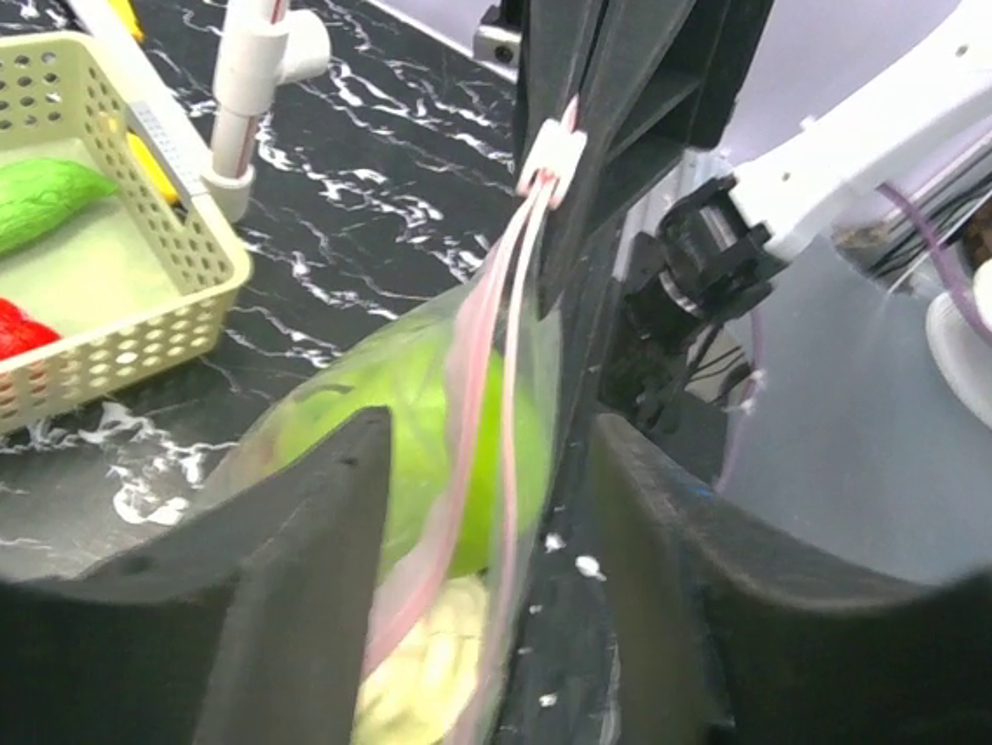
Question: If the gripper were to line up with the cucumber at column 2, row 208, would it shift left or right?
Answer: From what I can see, left.

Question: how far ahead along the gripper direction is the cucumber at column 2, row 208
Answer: Estimated 24 cm.

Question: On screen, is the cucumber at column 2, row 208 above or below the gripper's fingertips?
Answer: In the picture, the cucumber at column 2, row 208 is above the gripper's fingertips.

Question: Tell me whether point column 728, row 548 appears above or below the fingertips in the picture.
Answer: In the picture, point column 728, row 548 is below the fingertips.

